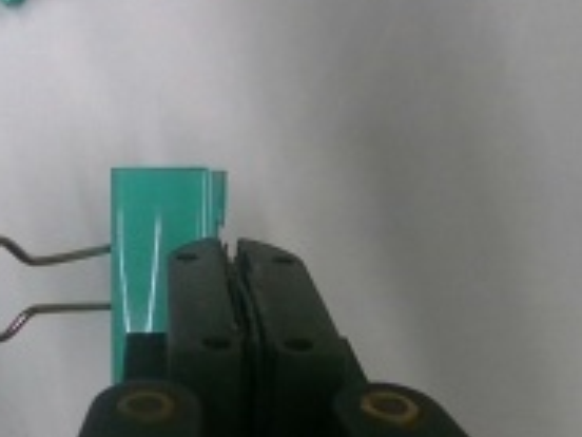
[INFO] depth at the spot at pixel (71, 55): 17 cm.
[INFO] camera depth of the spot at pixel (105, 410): 7 cm.
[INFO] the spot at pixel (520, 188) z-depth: 19 cm.
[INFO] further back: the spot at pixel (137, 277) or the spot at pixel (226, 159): The spot at pixel (226, 159).
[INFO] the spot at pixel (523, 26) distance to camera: 19 cm.
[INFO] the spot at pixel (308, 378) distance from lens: 8 cm.
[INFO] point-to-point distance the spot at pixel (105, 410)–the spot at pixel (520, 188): 15 cm.
